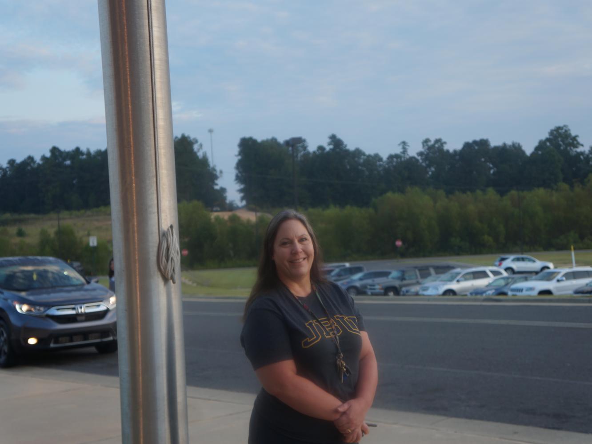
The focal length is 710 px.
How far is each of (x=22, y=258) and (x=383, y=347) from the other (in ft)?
21.0

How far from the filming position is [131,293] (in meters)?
3.16

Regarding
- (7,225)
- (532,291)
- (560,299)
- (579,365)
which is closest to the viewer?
(579,365)

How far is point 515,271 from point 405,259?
1110 inches

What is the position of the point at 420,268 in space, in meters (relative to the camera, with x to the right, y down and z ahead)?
(6.25, 2.33, 35.52)

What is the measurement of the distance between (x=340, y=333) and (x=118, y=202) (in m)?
1.14

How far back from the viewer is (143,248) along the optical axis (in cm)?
316

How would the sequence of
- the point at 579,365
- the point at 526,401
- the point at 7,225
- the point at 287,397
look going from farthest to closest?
1. the point at 7,225
2. the point at 579,365
3. the point at 526,401
4. the point at 287,397

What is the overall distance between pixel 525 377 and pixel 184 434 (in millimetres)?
6348

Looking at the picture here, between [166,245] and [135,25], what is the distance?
1.00 meters

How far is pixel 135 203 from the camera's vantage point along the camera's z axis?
315cm

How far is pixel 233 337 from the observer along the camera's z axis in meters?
13.6

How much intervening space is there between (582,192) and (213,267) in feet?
127

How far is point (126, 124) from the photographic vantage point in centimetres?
314

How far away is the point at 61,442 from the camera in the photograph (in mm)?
6146

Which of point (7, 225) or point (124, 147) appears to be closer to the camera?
point (124, 147)

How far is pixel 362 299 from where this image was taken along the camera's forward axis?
22807mm

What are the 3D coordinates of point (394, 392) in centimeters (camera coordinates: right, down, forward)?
(115, 198, 822)

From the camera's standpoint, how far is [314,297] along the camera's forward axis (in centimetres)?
311

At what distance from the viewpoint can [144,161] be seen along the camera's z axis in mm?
3152

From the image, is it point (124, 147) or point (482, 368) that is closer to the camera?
point (124, 147)

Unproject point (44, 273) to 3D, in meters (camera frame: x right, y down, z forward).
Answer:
(-4.25, 0.86, 11.96)
